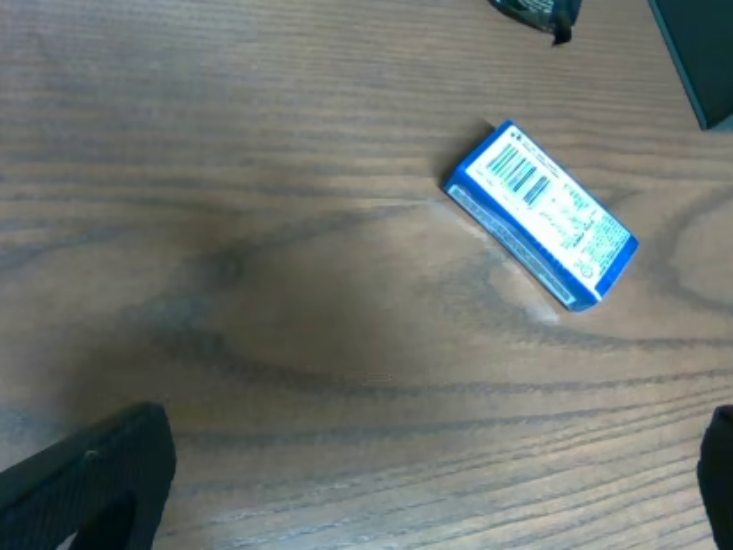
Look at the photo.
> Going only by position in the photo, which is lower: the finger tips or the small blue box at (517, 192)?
the finger tips
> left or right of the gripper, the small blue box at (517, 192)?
right
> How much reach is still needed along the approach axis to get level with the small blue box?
5.5 inches
